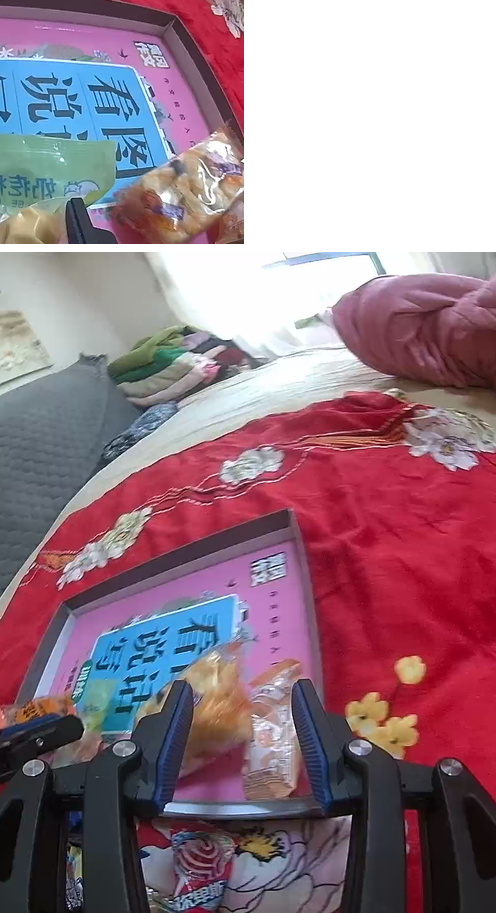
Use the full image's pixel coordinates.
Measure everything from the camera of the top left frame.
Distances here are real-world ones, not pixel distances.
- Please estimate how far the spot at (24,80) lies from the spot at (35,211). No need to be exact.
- Around 10 cm
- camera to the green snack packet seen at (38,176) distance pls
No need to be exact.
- Around 14 cm
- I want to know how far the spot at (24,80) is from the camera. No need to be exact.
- Around 19 cm
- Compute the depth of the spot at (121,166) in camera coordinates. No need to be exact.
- Around 19 cm
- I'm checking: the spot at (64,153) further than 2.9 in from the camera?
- Yes
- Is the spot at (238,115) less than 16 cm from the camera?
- No
